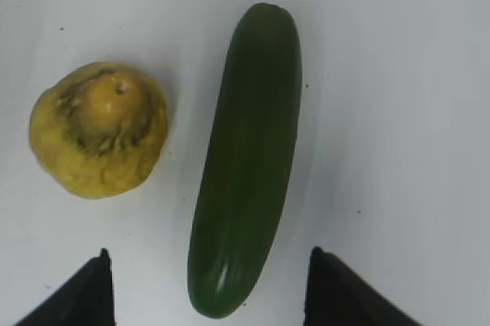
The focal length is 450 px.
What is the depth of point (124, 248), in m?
0.271
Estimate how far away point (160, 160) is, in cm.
27.6
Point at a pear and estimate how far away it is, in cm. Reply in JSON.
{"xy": [99, 128], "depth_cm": 20.4}
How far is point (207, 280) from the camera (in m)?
0.239
